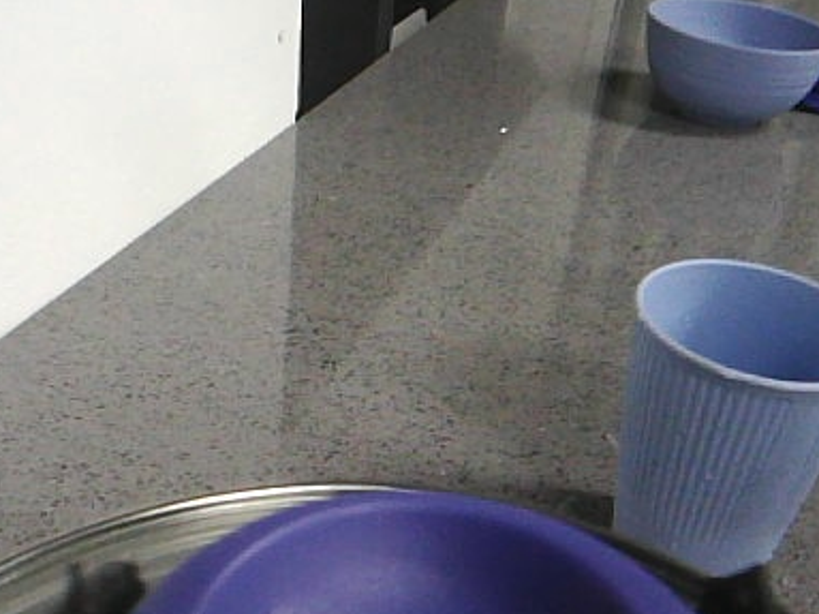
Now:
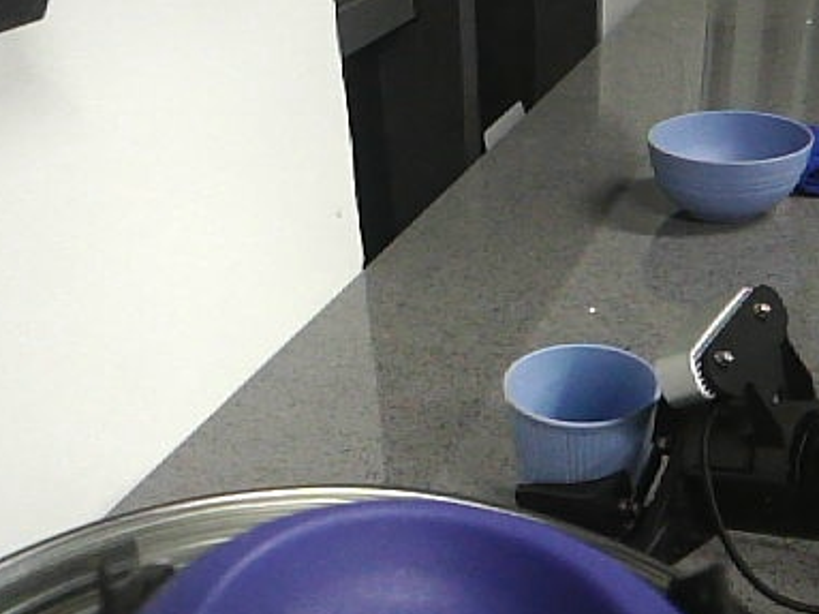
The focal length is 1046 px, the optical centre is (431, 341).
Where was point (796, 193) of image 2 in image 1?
[798, 107]
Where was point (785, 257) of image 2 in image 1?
[798, 170]
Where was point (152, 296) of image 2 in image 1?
[44, 76]
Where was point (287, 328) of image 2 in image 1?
[205, 172]
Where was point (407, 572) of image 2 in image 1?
moved
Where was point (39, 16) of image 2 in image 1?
out of view
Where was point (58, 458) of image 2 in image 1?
out of view
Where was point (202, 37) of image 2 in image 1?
out of view
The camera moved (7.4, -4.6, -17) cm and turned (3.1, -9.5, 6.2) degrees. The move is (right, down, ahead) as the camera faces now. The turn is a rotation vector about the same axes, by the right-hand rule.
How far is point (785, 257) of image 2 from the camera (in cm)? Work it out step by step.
Match in image 1: (798, 170)
Lens distortion: small
Without the rotation = (798, 170) rotated by (-3.1, 9.5, -6.2) degrees = (982, 166)
Disparity in x = 982 − 785 = 197 px
Pixels from centre = 982 − 431 = 551 px
Depth = (focal length × move right − pixels from centre × move ahead) ÷ disparity = (1046 × 7.4 − 551 × (-17)) ÷ 197 = (7740.4 − (-9367)) ÷ 197 = 17107.4 ÷ 197 = 86.8 cm
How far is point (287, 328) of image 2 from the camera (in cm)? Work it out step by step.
Match in image 1: (205, 172)
Lens distortion: small
Without the rotation = (205, 172) rotated by (-3.1, 9.5, -6.2) degrees = (369, 248)
Disparity in x = 369 − 287 = 82 px
Pixels from centre = 369 − 431 = -62 px
Depth = (focal length × move right − pixels from centre × move ahead) ÷ disparity = (1046 × 7.4 − (-62) × (-17)) ÷ 82 = (7740.4 − 1054) ÷ 82 = 6686.4 ÷ 82 = 81.5 cm
